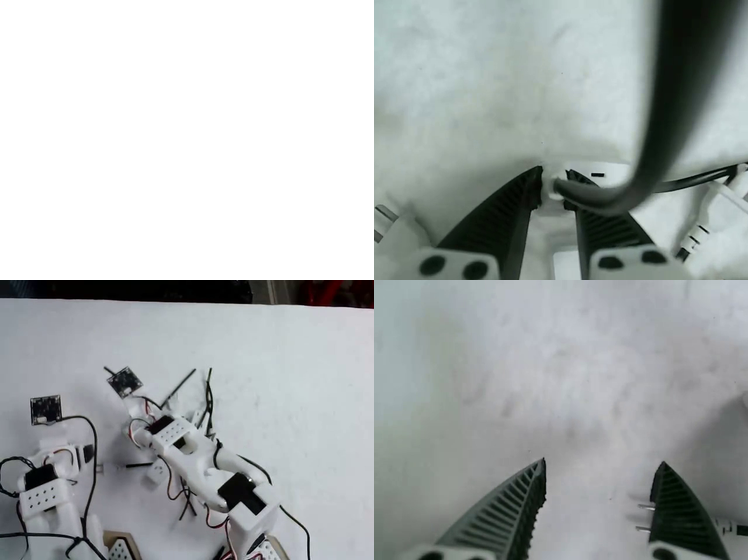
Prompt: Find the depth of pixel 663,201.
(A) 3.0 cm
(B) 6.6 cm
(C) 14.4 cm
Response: (C)

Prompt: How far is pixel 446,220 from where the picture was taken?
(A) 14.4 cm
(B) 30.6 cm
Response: (A)

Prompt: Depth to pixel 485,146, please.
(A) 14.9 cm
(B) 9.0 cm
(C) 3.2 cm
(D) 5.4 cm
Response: (A)

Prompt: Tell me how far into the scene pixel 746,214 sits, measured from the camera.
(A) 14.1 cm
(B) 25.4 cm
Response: (A)

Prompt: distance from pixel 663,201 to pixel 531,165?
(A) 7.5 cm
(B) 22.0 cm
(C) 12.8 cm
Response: (A)

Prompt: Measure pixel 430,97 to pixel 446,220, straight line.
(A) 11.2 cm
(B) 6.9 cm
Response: (B)

